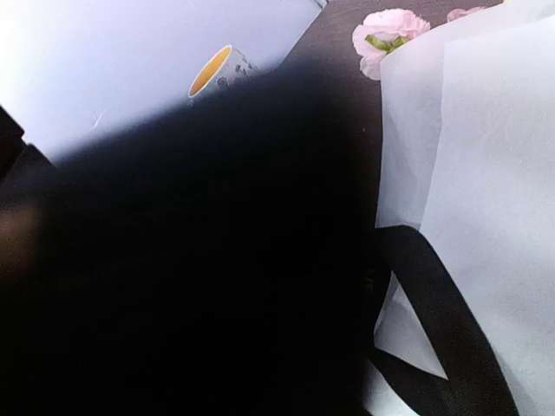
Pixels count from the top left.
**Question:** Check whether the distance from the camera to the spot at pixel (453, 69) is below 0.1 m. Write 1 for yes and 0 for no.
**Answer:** 0

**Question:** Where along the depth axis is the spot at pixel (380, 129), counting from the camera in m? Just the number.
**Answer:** 0.265

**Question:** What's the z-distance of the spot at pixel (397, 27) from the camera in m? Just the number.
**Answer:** 0.199

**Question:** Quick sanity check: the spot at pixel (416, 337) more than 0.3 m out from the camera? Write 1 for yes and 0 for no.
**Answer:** 0

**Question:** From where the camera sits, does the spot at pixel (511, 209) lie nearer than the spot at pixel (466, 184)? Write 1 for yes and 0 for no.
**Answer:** 1

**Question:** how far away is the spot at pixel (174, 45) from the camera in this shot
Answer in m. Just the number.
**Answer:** 0.444

